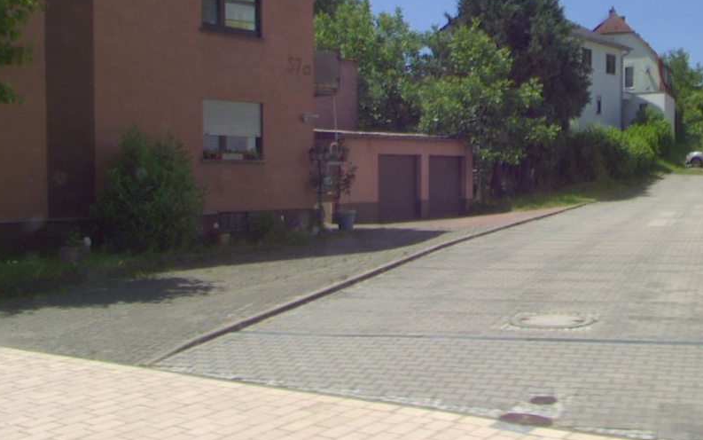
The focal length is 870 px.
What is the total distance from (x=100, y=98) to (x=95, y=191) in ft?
5.82

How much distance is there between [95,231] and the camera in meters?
17.7

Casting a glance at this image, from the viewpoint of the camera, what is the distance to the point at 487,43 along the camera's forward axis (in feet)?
103

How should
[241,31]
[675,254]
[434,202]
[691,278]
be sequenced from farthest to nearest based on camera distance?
[434,202] → [241,31] → [675,254] → [691,278]

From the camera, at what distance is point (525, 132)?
3120 centimetres

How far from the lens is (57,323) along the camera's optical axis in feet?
34.1

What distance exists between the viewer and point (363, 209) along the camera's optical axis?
2801 centimetres

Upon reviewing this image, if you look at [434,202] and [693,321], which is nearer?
[693,321]

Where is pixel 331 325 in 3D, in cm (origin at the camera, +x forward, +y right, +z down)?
(897, -19, 104)

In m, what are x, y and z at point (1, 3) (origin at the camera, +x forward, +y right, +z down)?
(12.67, -4.86, -2.92)

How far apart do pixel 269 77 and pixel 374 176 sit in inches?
318

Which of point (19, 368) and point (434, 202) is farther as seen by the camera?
point (434, 202)

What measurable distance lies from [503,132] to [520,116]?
6.36 feet

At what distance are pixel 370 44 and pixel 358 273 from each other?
2634 cm

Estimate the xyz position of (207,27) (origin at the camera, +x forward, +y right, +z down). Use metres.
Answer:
(19.89, -3.19, -4.17)

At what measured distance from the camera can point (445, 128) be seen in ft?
105

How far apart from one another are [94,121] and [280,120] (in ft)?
15.9

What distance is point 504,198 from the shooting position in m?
35.0

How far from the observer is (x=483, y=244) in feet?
53.0

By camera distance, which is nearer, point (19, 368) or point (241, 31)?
point (19, 368)

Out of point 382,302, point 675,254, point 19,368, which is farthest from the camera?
point 675,254

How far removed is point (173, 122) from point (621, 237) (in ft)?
31.8

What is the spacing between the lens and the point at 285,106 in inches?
842
